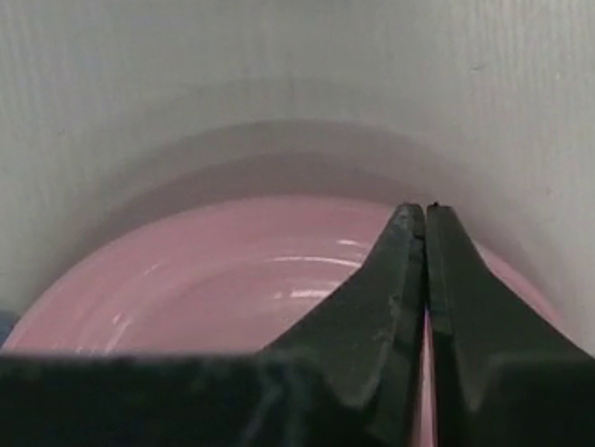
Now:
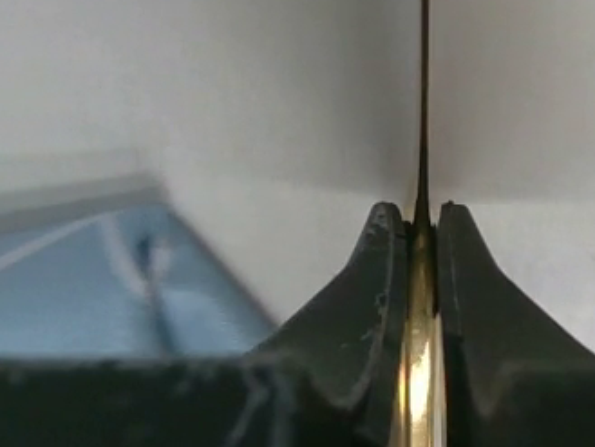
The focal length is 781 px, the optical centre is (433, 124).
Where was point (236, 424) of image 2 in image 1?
on the gripper
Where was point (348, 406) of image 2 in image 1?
on the gripper
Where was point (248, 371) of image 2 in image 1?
on the gripper
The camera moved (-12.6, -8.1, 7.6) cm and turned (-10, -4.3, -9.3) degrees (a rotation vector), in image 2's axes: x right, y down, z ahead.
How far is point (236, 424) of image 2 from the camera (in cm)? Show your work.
In image 1: it moves with the camera, so can't triangulate
Depth by eye ≈ 3.2 cm
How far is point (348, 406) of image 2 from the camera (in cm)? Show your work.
In image 1: it moves with the camera, so can't triangulate
Depth by eye ≈ 4.3 cm
